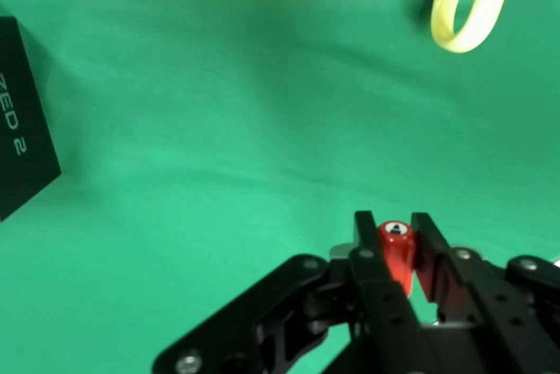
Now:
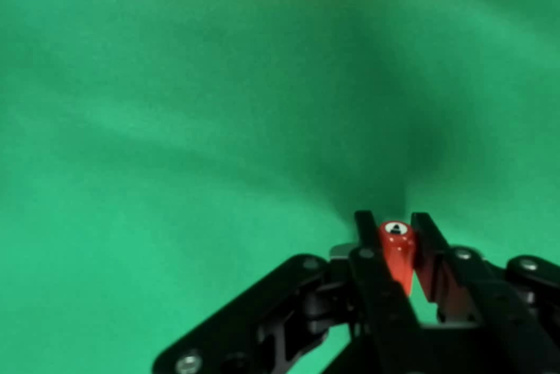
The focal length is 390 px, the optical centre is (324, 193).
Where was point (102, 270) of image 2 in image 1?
[160, 245]
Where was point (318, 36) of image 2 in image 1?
[273, 97]
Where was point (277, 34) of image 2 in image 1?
[251, 99]
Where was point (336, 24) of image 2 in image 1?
[282, 90]
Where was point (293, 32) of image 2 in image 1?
[259, 97]
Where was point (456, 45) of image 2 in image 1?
[350, 93]
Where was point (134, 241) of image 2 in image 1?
[178, 224]
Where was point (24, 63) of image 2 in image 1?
[111, 131]
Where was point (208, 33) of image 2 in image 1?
[212, 103]
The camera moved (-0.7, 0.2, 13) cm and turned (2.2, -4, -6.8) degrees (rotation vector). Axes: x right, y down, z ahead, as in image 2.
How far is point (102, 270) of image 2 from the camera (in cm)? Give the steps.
Match in image 1: (160, 245)
Lens distortion: small
Without the rotation = (160, 245) rotated by (-2.2, 4, 6.8) degrees = (185, 241)
Parallax in x = 185 - 102 = 83 px
Pixels from centre = 185 - 324 = -139 px
Depth = (focal length * move right - pixels from centre * move ahead) / parallax = (390 * (-0.7) - (-139) * 13) / 83 = (-273 - (-1807)) / 83 = 1534 / 83 = 18.5 cm
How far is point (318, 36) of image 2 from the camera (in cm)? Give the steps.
Match in image 1: (273, 97)
Lens distortion: small
Without the rotation = (273, 97) rotated by (-2.2, 4, 6.8) degrees = (311, 110)
Parallax in y = 110 - 36 = 74 px
Pixels from centre = 110 - 193 = -83 px
Depth = (focal length * move down - pixels from centre * move ahead) / parallax = (390 * 0.2 - (-83) * 13) / 74 = (78 - (-1079)) / 74 = 1157 / 74 = 15.6 cm
